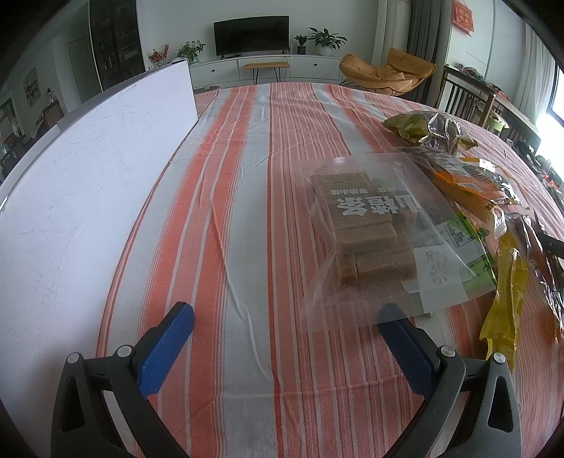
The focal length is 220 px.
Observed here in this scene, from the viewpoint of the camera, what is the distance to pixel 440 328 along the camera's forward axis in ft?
0.331

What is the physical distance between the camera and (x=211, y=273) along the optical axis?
0.408 feet

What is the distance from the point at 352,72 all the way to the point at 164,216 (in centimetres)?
191.2

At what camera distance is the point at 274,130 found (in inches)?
9.13

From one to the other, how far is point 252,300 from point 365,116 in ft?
0.986

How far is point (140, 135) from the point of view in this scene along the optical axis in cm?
13.8

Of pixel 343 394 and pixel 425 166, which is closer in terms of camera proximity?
pixel 343 394

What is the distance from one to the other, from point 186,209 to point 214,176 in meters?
0.043

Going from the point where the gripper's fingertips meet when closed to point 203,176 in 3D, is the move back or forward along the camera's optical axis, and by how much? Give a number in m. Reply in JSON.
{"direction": "forward", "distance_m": 0.049}

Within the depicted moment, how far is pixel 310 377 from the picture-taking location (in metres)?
0.091

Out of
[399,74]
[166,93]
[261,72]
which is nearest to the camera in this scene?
[166,93]

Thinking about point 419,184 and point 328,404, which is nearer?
point 328,404

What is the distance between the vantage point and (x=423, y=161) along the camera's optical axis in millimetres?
166

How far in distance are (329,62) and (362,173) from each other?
2645 mm

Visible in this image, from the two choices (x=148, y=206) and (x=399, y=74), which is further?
(x=399, y=74)

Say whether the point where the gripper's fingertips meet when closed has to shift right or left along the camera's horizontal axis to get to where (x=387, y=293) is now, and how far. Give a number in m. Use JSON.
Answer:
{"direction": "right", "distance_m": 0.050}

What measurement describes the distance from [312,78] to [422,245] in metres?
2.662

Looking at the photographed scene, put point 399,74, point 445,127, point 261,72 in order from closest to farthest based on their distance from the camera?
point 445,127, point 399,74, point 261,72

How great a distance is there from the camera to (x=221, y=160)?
0.195m

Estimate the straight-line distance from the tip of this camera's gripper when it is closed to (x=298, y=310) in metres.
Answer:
0.020

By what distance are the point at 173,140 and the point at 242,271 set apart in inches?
7.02

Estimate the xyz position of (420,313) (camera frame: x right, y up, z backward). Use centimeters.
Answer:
(6.8, -3.6, -8.9)

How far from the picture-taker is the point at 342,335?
103 millimetres

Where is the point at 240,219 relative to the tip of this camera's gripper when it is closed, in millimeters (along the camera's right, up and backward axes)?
(-30, 50, -19)

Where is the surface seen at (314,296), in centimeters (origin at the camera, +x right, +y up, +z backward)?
(1.6, -3.0, -11.5)

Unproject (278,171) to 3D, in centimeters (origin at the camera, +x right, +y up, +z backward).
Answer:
(-0.5, 6.1, -18.2)

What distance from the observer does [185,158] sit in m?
0.201
